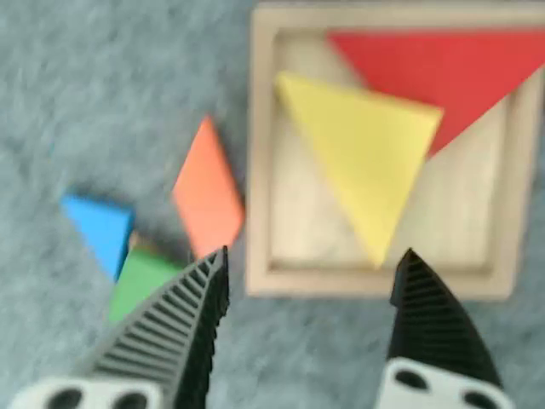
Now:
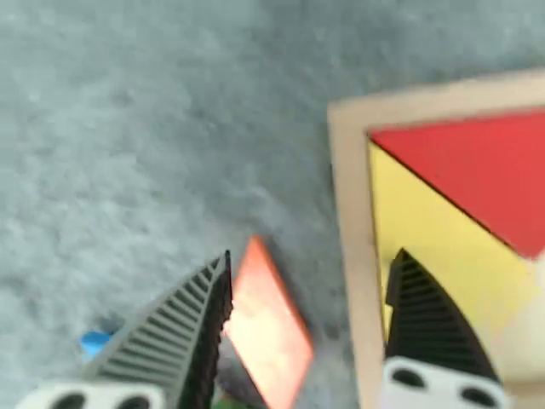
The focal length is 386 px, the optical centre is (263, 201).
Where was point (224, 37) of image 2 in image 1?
out of view
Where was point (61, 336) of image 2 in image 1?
[46, 196]
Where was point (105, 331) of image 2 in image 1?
[81, 195]
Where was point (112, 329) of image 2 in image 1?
[88, 194]
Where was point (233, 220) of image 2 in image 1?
[193, 107]
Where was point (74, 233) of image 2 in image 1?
[66, 108]
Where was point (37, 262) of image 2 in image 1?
[33, 130]
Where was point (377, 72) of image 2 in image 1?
out of view
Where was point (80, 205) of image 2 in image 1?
[74, 84]
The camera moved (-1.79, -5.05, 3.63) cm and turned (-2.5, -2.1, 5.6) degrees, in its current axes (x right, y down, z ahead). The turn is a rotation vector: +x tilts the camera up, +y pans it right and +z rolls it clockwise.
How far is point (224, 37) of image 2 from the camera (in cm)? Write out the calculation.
Match in image 1: out of view, so can't triangulate
Estimated depth ≈ 11.2 cm
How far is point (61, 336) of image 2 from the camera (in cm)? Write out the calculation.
Match in image 1: (46, 196)
Lens distortion: small
Without the rotation = (46, 196) rotated by (2.5, 2.1, -5.6) degrees = (64, 200)
Disparity in y = 200 - 336 = -136 px
Pixels from centre = 200 - 201 = -1 px
Depth = (focal length * move down - pixels from centre * move ahead) / disparity = (386 * (-5.05) - (-1) * 3.63) / (-136) = (-1949.3 - (-3.63)) / (-136) = -1945.67 / (-136) = 14.3 cm
